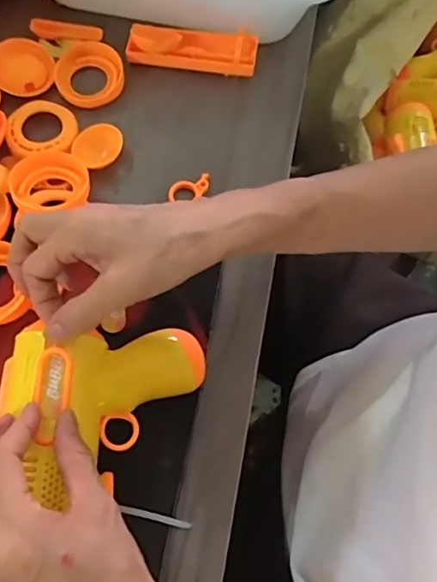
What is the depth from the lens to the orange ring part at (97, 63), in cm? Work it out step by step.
Edge pixels: (54, 76), (125, 76)
Physical span parallel to the image plane ≈ 5.9 cm
Span in the image = 125 - 54 = 71 px
Focal length ≈ 540 px
Distance = focal length · physical span / span in the image = 540 · 5.9 / 71 = 44.9 cm
